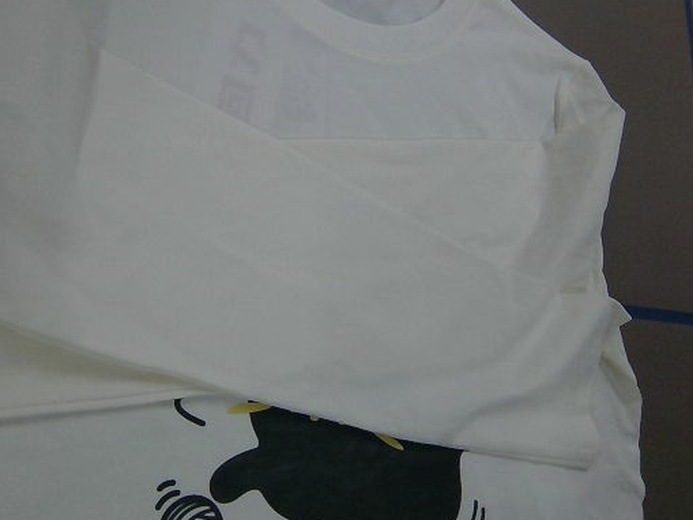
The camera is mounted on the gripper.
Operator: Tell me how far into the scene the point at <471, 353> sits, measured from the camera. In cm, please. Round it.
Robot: 40
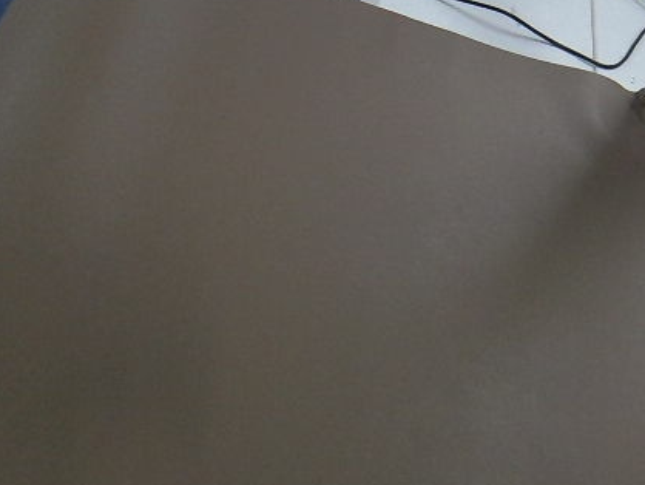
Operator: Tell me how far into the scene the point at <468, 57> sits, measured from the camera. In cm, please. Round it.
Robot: 43
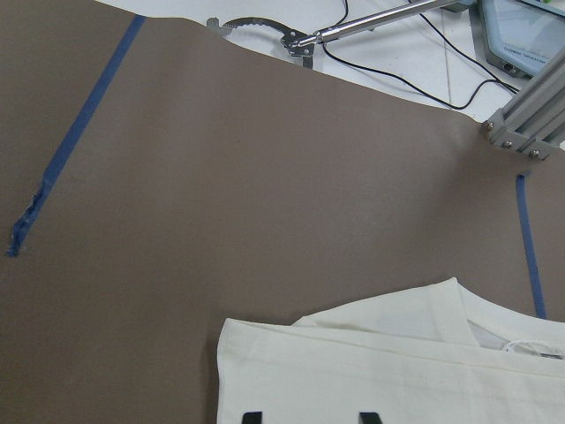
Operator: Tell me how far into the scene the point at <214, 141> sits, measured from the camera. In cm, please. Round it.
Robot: 34
